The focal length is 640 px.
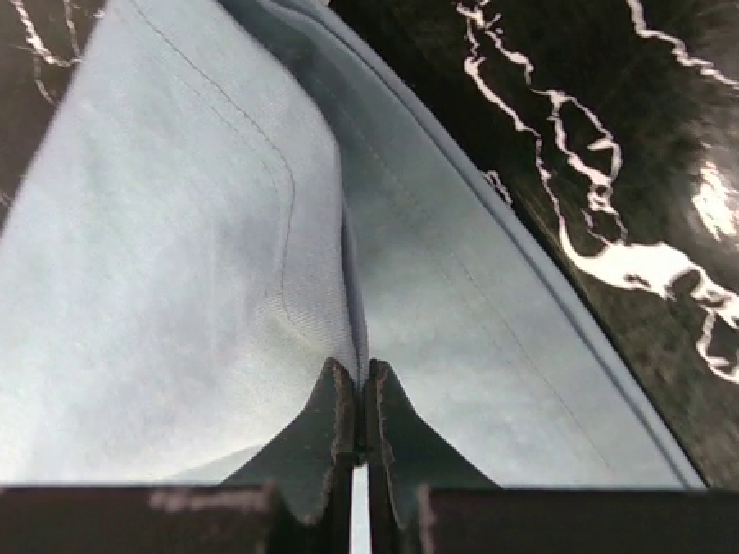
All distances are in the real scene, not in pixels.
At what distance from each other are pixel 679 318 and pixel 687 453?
0.048m

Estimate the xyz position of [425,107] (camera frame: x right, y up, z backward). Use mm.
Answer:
(14, 43, -165)

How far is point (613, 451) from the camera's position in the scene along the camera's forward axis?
7.75 inches

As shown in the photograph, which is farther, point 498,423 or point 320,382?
point 498,423

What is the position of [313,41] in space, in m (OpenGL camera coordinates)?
(-0.014, 0.059, -0.162)

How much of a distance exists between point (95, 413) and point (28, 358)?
0.106 ft

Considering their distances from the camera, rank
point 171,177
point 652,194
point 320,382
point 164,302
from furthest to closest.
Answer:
point 164,302 → point 171,177 → point 652,194 → point 320,382

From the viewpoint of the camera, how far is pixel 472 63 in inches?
6.17

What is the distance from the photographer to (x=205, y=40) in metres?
0.158

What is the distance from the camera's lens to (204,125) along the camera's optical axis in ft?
0.552

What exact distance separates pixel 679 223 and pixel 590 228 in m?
0.021

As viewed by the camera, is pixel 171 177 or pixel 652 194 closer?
pixel 652 194

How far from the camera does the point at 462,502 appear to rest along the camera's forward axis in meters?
0.034

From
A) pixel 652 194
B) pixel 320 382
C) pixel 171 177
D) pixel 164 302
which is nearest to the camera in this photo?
pixel 320 382

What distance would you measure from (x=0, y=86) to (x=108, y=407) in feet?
0.375

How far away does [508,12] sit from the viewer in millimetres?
149

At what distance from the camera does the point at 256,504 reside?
3.6 cm

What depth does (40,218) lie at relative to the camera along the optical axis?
202 mm

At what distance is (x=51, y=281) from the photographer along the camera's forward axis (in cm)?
21.3

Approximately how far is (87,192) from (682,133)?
162mm

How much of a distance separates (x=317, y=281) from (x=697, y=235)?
0.315ft

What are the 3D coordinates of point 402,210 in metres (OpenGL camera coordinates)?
(0.009, 0.018, -0.180)

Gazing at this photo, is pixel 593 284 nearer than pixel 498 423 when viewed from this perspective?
Yes
